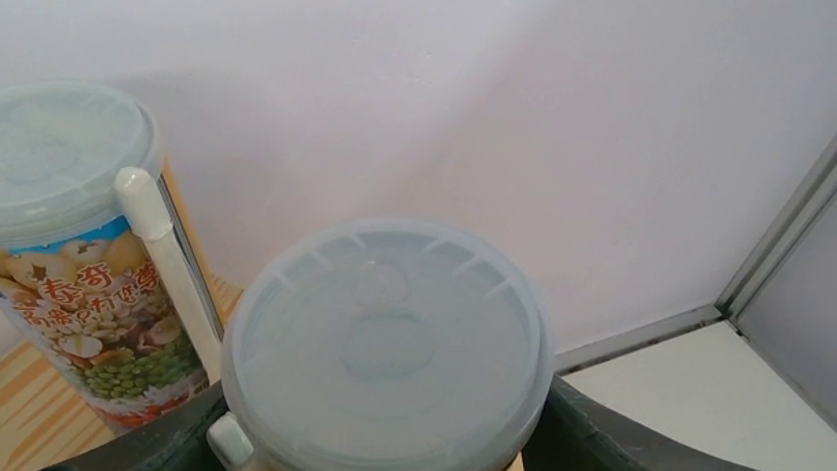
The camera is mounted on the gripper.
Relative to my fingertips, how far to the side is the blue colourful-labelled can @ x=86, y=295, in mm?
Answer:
left 89 mm
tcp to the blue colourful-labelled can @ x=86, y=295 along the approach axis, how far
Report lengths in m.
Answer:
0.020 m
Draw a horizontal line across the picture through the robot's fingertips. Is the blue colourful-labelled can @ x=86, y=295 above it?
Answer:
yes
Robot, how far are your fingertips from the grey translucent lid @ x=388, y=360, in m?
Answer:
0.047 m
